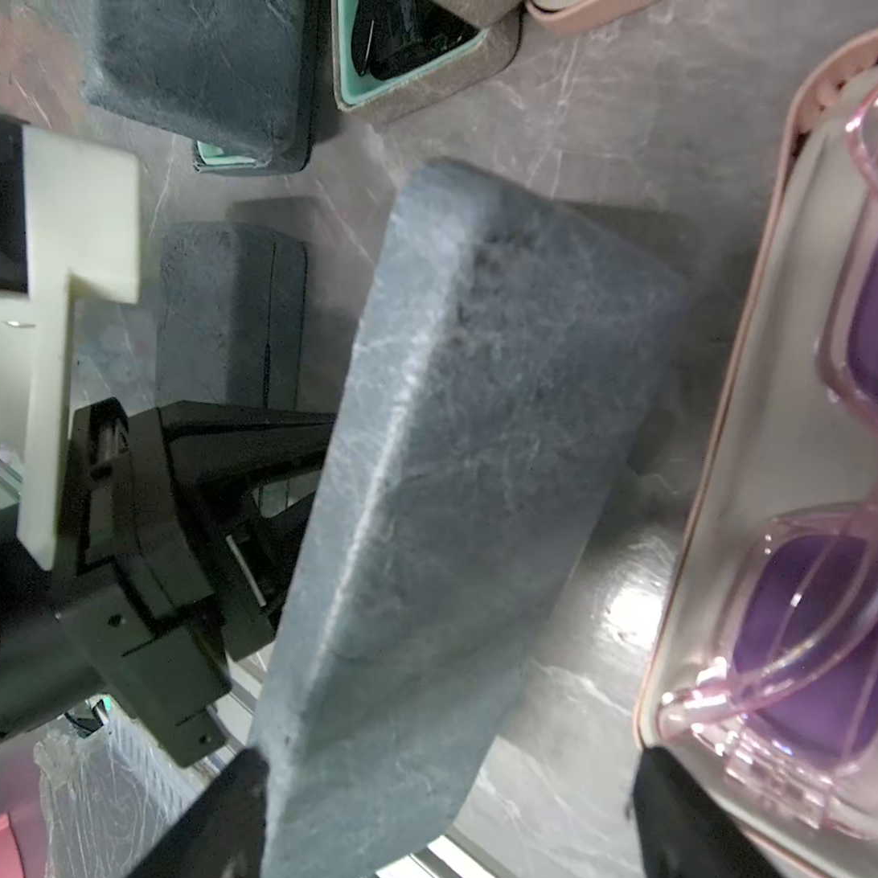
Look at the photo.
Q: Could you tell me the side and height adjustment to line the gripper up with the pink case at 810,469?
A: 3.5 inches to the left, 1.3 inches up
B: 3.5 inches to the left, 1.3 inches down
C: 3.5 inches to the right, 1.3 inches down
D: 3.5 inches to the right, 1.3 inches up
A: D: 3.5 inches to the right, 1.3 inches up
Q: Could you tell me the side and height adjustment to line the gripper up with the closed dark case at 233,317?
A: 3.0 inches to the left, 1.8 inches down
B: 3.0 inches to the right, 1.8 inches down
C: 3.0 inches to the right, 1.8 inches up
D: 3.0 inches to the left, 1.8 inches up
A: D: 3.0 inches to the left, 1.8 inches up
Q: How far does the closed dark case at 233,317 lie from the point of view of this shot?
A: 8.3 inches
B: 11.6 inches
A: A: 8.3 inches
